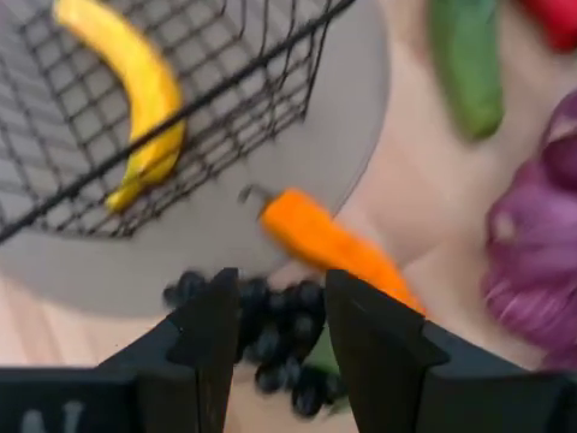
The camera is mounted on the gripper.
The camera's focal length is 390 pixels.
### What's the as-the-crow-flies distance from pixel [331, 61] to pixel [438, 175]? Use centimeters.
Roughly 11.3 centimeters in a straight line.

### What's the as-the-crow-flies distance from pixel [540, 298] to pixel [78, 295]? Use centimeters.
Roughly 28.6 centimeters in a straight line.

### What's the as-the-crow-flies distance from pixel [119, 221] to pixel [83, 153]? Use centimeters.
Roughly 6.7 centimeters in a straight line.

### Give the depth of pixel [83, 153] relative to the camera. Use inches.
Close to 11.6 inches.

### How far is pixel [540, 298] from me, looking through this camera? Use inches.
Its depth is about 7.9 inches.

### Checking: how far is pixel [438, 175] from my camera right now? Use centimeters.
26.8 centimeters or so.

